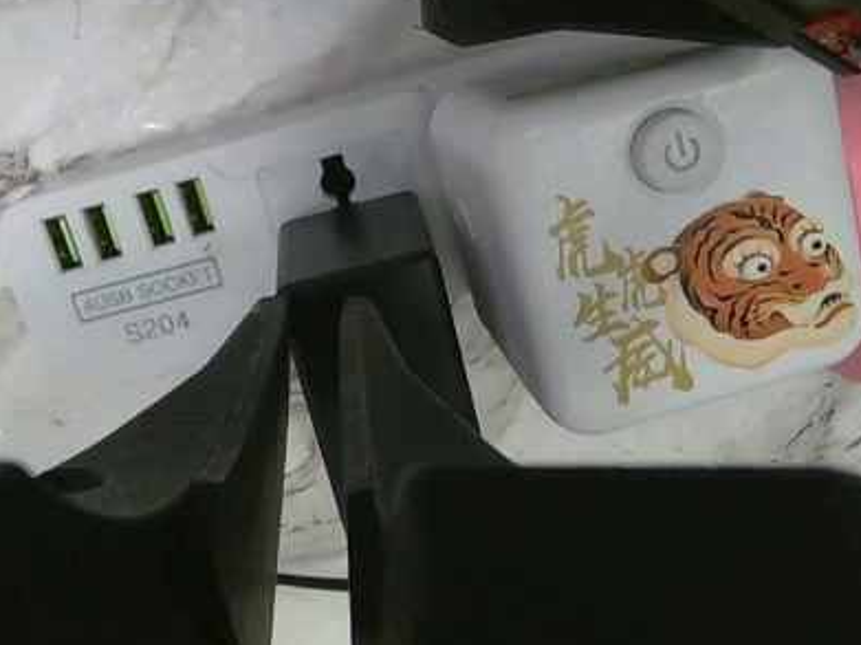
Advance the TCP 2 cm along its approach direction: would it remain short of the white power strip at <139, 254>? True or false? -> true
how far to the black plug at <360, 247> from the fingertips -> Distance is 1.8 cm.
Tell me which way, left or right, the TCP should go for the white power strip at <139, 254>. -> The answer is left.
